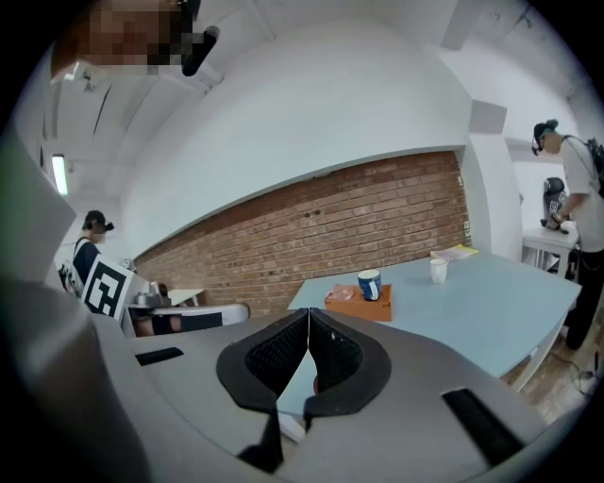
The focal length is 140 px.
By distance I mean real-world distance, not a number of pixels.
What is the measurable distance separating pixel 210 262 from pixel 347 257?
123.8 cm

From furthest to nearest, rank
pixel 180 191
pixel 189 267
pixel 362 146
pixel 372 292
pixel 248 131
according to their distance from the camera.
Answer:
pixel 189 267, pixel 180 191, pixel 248 131, pixel 362 146, pixel 372 292

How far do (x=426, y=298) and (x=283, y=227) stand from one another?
882 millimetres

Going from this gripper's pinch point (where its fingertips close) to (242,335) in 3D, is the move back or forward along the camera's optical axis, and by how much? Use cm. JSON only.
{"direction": "back", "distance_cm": 4.3}

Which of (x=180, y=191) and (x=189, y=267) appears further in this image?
(x=189, y=267)

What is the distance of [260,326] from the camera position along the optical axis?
7.4 centimetres

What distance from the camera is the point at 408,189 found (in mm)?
744

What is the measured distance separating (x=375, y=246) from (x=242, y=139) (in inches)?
45.24

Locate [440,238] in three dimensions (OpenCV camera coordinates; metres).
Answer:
(0.851, -0.016, 0.727)

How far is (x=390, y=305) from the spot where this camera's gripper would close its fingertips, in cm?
41.2

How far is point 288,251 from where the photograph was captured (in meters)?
0.995

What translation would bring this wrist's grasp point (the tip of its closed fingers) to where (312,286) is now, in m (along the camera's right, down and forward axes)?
(0.036, 0.227, 0.744)

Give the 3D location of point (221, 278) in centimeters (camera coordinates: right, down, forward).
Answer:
(-82.0, 36.1, 120.6)

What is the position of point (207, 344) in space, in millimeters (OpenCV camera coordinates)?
(-50, 52, 52)

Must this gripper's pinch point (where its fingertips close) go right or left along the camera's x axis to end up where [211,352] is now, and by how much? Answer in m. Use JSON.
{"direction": "left", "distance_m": 0.037}

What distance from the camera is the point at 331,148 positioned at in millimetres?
698

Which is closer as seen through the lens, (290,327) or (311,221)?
(290,327)

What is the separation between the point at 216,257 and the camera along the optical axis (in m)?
1.183

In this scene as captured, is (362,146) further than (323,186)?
No

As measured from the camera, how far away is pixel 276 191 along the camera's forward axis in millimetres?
953

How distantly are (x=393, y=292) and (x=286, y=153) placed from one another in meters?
0.919

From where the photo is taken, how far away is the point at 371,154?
653 millimetres

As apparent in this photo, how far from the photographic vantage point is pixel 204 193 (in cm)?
96.1

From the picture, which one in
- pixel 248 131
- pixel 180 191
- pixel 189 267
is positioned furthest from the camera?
pixel 189 267

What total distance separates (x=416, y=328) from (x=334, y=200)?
2.516 ft

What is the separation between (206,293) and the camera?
51.54 inches

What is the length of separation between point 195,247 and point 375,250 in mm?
1626
